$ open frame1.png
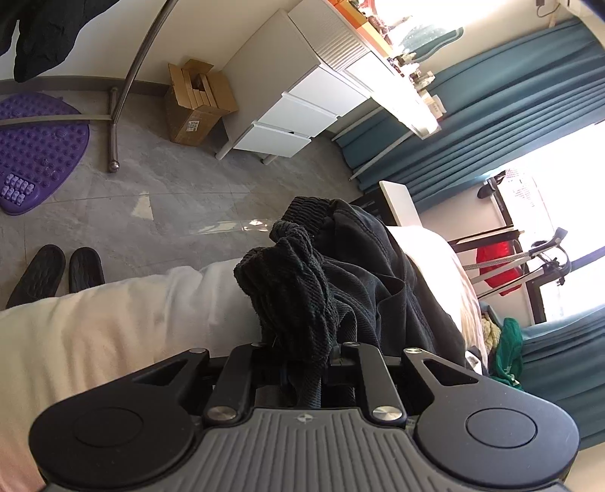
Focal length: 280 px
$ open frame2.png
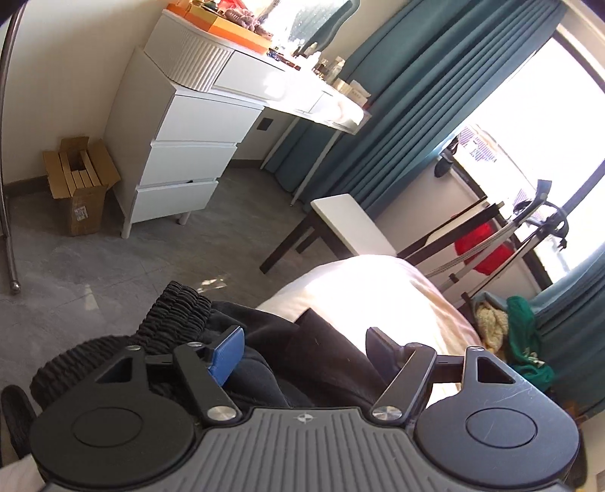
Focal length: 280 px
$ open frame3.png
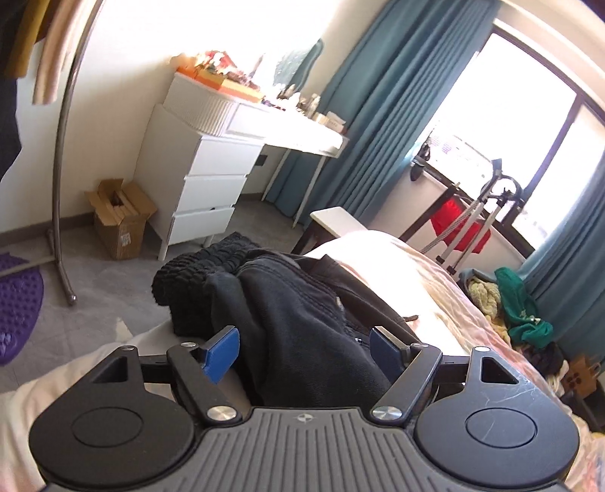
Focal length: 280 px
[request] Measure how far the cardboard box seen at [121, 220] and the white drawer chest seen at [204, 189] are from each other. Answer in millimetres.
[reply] I get 382 mm.
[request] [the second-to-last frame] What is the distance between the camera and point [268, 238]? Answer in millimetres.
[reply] That's 1508 mm.
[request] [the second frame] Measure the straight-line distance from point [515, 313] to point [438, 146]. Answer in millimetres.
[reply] ~1051 mm
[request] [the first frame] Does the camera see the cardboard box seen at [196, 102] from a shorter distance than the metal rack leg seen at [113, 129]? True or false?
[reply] False.
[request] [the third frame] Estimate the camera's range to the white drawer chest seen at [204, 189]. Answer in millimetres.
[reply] I'd estimate 1121 mm.
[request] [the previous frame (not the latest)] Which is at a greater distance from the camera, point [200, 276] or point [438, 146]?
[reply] Point [438, 146], I'd say.
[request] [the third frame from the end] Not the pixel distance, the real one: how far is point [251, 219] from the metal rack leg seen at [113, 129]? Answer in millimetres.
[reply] The distance is about 705 mm.
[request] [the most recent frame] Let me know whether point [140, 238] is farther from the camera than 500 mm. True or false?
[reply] True.
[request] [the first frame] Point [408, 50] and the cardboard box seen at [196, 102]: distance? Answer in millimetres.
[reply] Roughly 1191 mm.
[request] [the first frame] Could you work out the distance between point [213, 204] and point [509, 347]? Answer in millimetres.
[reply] I get 1905 mm.
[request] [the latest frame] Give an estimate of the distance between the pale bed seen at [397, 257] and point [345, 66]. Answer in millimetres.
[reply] Around 1756 mm.
